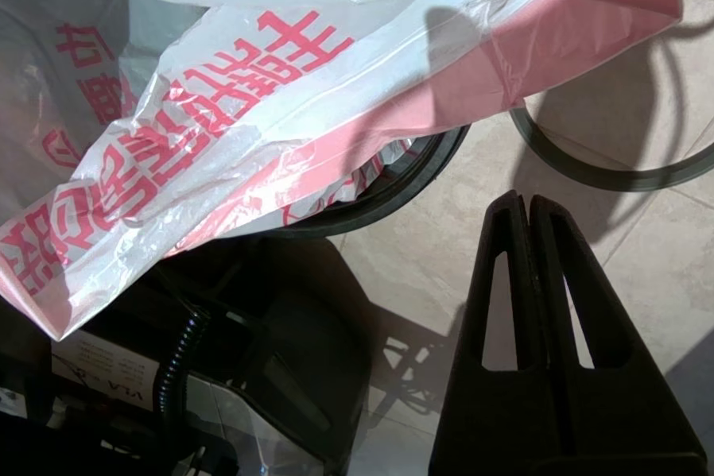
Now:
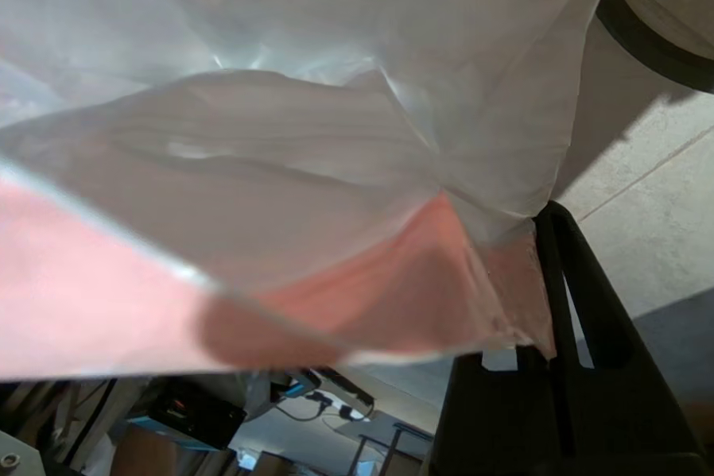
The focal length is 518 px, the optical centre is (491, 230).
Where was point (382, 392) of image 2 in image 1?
out of view
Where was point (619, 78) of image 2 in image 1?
[564, 196]
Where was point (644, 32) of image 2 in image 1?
[572, 162]
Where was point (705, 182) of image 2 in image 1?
[648, 261]
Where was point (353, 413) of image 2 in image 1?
out of view
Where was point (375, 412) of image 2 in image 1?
out of view
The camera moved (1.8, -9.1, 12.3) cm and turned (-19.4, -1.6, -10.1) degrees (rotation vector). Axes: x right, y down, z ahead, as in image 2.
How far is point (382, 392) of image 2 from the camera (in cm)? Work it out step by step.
In image 1: out of view, so can't triangulate
Depth by eye: about 134.3 cm
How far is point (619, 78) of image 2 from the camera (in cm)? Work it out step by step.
In image 1: (564, 196)
Lens distortion: small
With the camera's turn undone = (564, 196) rotated by (19.4, 1.6, 10.1) degrees = (607, 25)
Shift in y = 25 - 78 = -53 px
Pixels from centre = 25 - 230 = -205 px
Depth = (focal length * move down - pixels from centre * move ahead) / shift = (518 * (-9.1) - (-205) * 12.3) / (-53) = (-4713.8 - (-2521.5)) / (-53) = -2192.3 / (-53) = 41.4 cm
